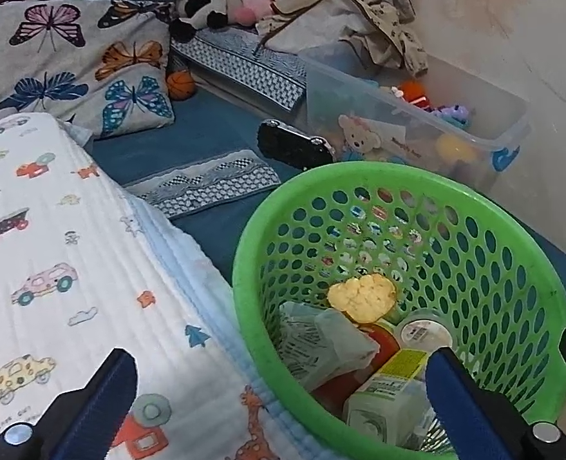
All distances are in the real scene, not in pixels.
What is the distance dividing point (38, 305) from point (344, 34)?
850 mm

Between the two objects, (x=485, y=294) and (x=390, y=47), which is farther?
(x=390, y=47)

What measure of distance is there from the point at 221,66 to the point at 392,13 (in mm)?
492

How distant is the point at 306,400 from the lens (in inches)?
7.63

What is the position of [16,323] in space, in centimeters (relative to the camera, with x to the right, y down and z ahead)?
(-17.6, 6.0, 21.3)

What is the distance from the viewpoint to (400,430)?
25.9 cm

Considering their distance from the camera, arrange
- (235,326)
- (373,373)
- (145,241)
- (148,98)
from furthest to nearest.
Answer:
(148,98)
(373,373)
(145,241)
(235,326)

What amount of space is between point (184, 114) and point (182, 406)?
3.172 feet

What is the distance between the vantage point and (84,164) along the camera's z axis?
13.32 inches

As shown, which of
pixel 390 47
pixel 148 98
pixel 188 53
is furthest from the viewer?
pixel 188 53

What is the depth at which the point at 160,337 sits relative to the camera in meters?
0.218

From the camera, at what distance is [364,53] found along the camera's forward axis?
84.7 centimetres

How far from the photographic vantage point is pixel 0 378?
0.601 feet

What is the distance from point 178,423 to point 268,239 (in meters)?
0.145

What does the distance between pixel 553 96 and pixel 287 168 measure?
0.602 meters

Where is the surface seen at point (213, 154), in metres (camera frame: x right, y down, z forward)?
(-0.159, -0.173, 0.892)

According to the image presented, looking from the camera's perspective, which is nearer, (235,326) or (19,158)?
(235,326)

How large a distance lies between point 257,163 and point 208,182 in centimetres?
11.7

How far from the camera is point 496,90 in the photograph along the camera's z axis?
73.4cm

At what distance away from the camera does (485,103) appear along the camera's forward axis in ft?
2.503

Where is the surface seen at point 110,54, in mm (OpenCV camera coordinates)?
(-473, -489, 945)

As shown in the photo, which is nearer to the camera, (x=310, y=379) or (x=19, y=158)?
(x=310, y=379)

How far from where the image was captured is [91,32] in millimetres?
901
